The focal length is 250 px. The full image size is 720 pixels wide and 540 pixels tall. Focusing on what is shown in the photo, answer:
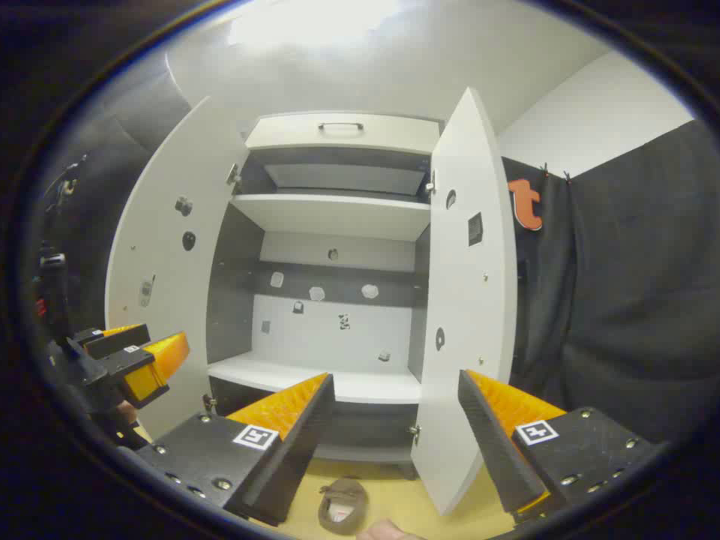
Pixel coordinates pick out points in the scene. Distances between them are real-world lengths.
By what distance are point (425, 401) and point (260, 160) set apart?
768mm

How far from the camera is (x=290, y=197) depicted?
0.52 meters

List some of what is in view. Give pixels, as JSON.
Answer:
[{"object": "floor", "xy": [392, 499]}]

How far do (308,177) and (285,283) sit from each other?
0.38 meters

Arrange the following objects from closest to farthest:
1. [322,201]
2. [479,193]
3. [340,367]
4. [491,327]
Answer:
[491,327] → [479,193] → [322,201] → [340,367]

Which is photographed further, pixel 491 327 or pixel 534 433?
pixel 491 327

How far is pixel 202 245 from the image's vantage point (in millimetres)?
425

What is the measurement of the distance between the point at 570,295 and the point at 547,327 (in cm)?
21.6

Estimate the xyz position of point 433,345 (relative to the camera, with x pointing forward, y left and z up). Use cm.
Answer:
(36.3, -11.9, -14.1)

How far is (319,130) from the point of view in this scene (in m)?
0.52

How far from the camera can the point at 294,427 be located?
8.1 cm

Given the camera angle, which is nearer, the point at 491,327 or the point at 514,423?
the point at 514,423

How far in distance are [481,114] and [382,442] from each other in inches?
30.69

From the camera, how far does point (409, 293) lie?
715mm

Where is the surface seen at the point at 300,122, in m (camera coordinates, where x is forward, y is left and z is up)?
(0.528, 0.179, 0.452)

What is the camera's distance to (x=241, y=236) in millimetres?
609

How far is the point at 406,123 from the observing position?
0.53m

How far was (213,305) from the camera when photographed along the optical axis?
486mm
